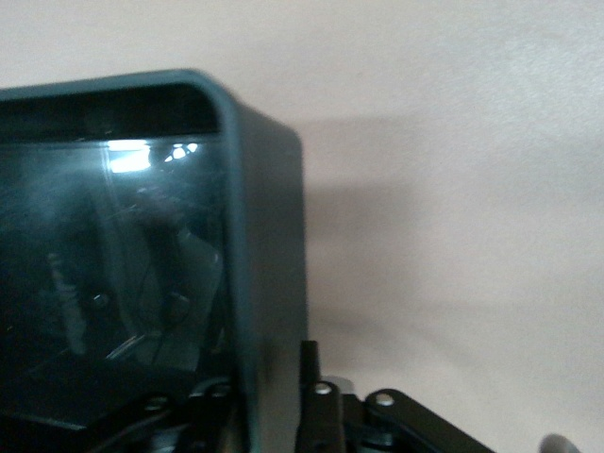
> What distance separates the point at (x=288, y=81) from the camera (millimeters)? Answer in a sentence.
The z-distance from the camera to the point at (x=288, y=81) is 189 millimeters.
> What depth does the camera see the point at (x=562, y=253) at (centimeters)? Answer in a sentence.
From where the picture was taken, the point at (x=562, y=253) is about 17.2 centimeters away.
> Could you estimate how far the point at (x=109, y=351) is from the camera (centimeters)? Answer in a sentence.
The point at (x=109, y=351) has a depth from the camera of 23.8 centimeters.
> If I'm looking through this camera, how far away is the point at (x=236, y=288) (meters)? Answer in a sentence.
Relative to the camera, the point at (x=236, y=288) sits at a depth of 0.098 meters.
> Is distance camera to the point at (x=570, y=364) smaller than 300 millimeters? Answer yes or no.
yes
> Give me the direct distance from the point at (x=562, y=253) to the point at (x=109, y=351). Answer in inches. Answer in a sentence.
Going straight from the point at (x=562, y=253) to the point at (x=109, y=351) covers 10.6 inches.
